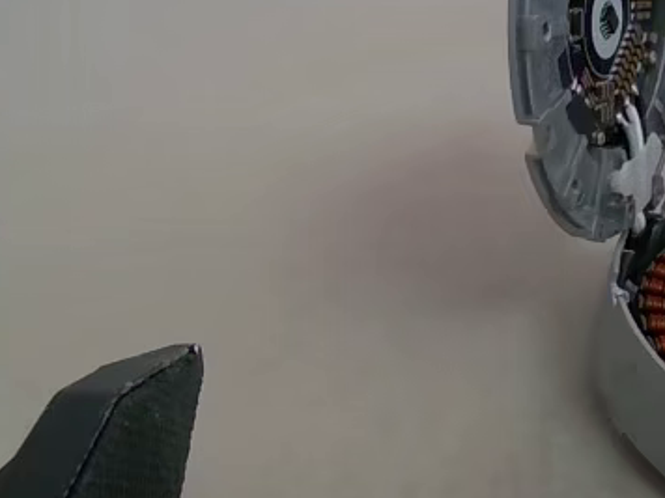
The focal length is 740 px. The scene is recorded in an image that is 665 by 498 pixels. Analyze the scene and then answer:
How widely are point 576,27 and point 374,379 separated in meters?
0.076

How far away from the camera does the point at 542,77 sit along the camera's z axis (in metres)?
0.114

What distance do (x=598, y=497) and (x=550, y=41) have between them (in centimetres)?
7.8

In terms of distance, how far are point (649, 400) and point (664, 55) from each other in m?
0.075

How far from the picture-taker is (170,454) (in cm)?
8.5

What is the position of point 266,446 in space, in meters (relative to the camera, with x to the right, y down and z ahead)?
(-0.012, 0.037, 0.134)

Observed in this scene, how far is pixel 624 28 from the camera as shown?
0.144m

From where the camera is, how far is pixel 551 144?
0.114 metres

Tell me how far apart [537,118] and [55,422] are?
0.080 meters

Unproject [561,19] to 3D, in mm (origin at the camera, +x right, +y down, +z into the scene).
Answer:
(36, -36, 117)

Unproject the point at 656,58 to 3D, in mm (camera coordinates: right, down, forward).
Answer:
(68, -40, 153)

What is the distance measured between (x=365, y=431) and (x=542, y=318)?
51mm

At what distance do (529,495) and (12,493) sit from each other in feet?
0.303

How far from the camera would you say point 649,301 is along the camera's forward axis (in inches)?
5.44

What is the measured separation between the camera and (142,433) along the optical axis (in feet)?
0.252

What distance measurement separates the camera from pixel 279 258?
0.577 feet

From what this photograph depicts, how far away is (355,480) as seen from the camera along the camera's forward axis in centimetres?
12.8

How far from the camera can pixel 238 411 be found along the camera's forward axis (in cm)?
14.1
